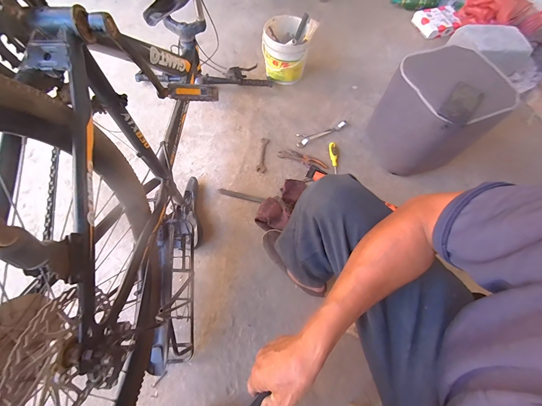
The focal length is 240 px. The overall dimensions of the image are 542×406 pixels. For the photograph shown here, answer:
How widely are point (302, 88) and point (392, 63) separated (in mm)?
451

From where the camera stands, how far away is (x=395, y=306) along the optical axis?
36.4cm

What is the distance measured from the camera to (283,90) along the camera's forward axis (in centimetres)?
115.1

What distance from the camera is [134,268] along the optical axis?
420mm

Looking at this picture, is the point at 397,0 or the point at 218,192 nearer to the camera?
the point at 218,192

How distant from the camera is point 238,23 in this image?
131.6 cm

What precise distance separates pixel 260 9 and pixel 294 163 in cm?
95.9

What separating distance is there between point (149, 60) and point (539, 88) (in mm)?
1512

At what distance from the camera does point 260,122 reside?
1049 millimetres

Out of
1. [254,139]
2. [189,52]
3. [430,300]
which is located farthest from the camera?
[254,139]

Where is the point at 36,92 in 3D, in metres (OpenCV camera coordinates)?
(-0.267, -0.126, 0.277)

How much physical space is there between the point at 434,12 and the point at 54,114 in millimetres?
1809

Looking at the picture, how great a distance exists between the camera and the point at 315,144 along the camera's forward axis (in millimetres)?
1038

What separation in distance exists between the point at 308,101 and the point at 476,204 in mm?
967

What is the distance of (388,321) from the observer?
0.365m

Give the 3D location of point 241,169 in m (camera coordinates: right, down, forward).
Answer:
(-0.116, -0.133, 0.960)

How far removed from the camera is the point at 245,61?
1.191 meters

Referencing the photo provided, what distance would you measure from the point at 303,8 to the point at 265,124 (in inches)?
34.57

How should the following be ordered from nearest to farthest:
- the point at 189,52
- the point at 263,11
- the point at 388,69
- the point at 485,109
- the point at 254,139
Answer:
the point at 485,109, the point at 189,52, the point at 254,139, the point at 388,69, the point at 263,11

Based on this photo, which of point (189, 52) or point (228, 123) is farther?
point (228, 123)

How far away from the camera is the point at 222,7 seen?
4.740ft

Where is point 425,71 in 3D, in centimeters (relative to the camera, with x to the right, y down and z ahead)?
(45.9, -38.9, 71.9)
